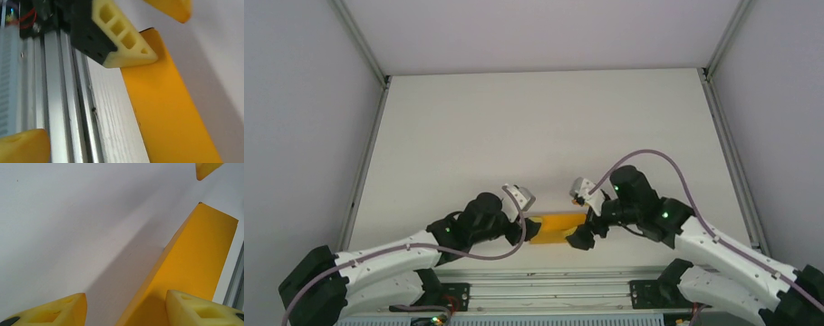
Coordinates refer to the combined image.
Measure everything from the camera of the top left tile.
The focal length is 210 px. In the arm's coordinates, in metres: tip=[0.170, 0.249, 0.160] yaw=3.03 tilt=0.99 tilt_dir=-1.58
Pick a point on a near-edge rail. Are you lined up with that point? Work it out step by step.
Near-edge rail: pixel (67, 108)
Spot straight below the gripper: (161, 149)
Offset right in the picture ≈ -0.137 m
Offset up in the picture ≈ 0.068 m
Picture right, in the arm's axes = (cos(yaw), sin(yaw)) = (cos(3.03), sin(3.03)) = (-0.994, 0.111)
Picture up, in the arm's axes = (-sin(yaw), cos(yaw)) = (-0.111, -0.994)
Move = offset right × picture right + offset up × picture up = -0.137 × (-0.994, 0.111) + 0.068 × (-0.111, -0.994) = (0.129, -0.083) m
Goal = tip + move = (0.170, 0.249) + (0.129, -0.083) = (0.299, 0.166) m
Length of the move = √(0.129² + (-0.083)²) = 0.153 m
Lined up (within 0.02 m)? 0.153 ≥ 0.02, so no
